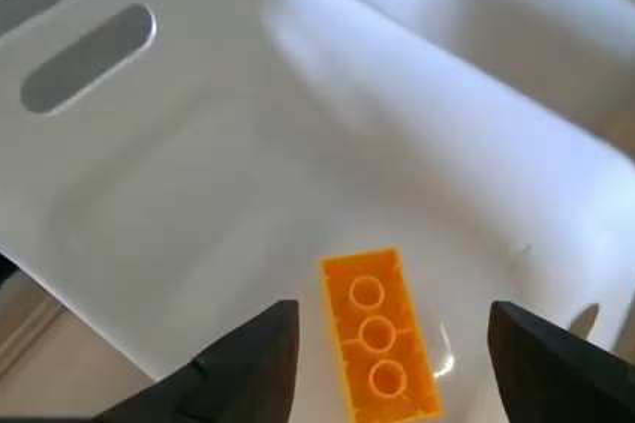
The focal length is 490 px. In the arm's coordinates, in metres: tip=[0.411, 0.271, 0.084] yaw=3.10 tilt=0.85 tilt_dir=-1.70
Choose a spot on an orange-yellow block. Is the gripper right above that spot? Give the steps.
Orange-yellow block: pixel (390, 384)
Spot straight below the gripper: (371, 388)
Error right in the picture ≈ 0.007 m
Error up in the picture ≈ 0.001 m
Picture right, in the arm's axes = (cos(yaw), sin(yaw)) = (cos(3.10), sin(3.10)) = (-0.999, 0.042)
Picture up, in the arm's axes = (-sin(yaw), cos(yaw)) = (-0.042, -0.999)
Move = error right × picture right + error up × picture up = 0.007 × (-0.999, 0.042) + 0.001 × (-0.042, -0.999) = (-0.007, -0.001) m
Goal = tip + move = (0.411, 0.271) + (-0.007, -0.001) = (0.404, 0.270) m
Distance to move = √((-0.007)² + (-0.001)²) = 0.007 m
Lined up (within 0.02 m)? 0.007 < 0.02, so yes
